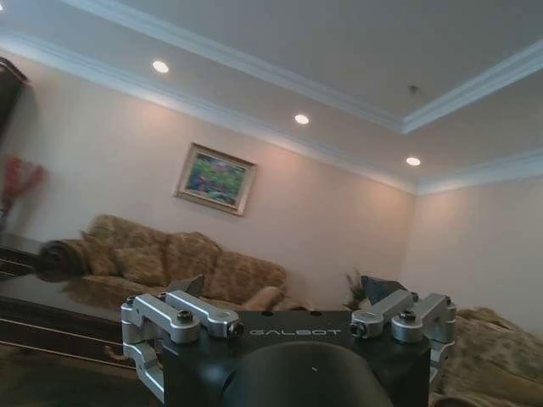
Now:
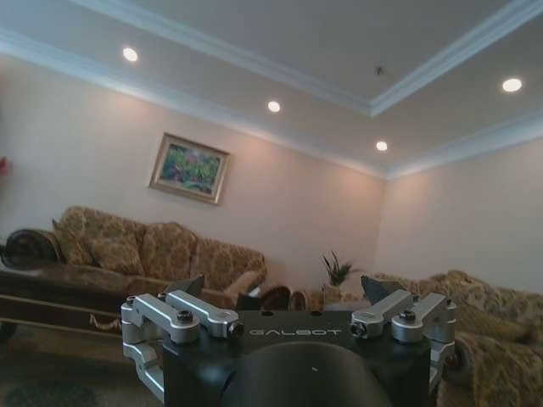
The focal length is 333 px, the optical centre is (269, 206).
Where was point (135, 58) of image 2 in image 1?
[165, 70]
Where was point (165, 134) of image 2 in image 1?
[193, 144]
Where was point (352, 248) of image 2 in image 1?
[377, 265]
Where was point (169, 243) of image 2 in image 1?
[191, 254]
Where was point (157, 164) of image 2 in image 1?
[183, 174]
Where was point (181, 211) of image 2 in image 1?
[205, 221]
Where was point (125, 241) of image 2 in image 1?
[149, 251]
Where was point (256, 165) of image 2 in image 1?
[282, 177]
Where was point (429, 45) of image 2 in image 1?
[469, 66]
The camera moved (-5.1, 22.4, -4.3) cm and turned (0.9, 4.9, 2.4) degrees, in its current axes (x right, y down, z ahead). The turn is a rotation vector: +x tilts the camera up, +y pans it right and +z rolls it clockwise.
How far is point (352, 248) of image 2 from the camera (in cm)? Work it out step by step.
In image 1: (377, 265)
Lens distortion: small
Without the rotation = (377, 265) rotated by (-0.9, -4.9, -2.4) degrees = (349, 265)
Parallax in y = 265 - 248 = 17 px
Pixels from centre = 265 - 206 = 59 px
Depth = (focal length × move down - pixels from centre × move ahead) / parallax = (333 × 22.4 - 59 × (-4.3)) / 17 = (7459.2 - (-253.7)) / 17 = 7712.9 / 17 = 453.7 cm
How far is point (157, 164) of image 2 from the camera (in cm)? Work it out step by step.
In image 1: (183, 174)
Lens distortion: small
Without the rotation = (183, 174) rotated by (-0.9, -4.9, -2.4) degrees = (151, 183)
Parallax in y = 183 - 164 = 19 px
Pixels from centre = 183 - 206 = -23 px
Depth = (focal length × move down - pixels from centre × move ahead) / parallax = (333 × 22.4 - (-23) × (-4.3)) / 19 = (7459.2 - 98.9) / 19 = 7360.3 / 19 = 387.4 cm
